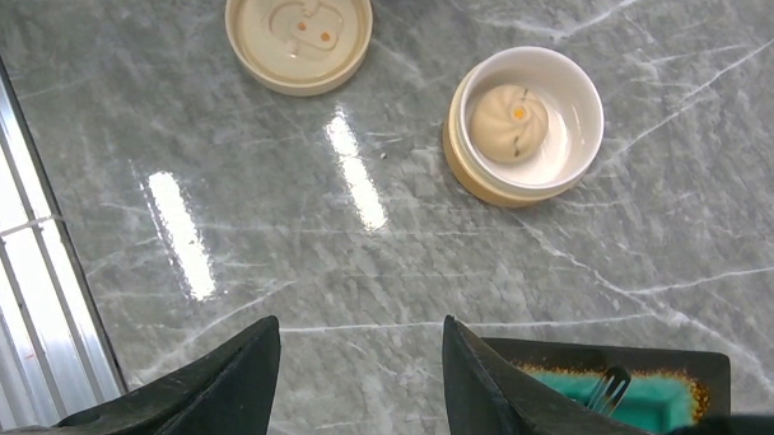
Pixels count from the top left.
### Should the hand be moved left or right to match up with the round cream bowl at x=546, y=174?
right

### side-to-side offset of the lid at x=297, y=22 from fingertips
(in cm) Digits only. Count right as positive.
-6

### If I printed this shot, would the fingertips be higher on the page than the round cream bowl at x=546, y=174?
no

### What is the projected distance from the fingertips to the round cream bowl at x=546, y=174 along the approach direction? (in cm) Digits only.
23

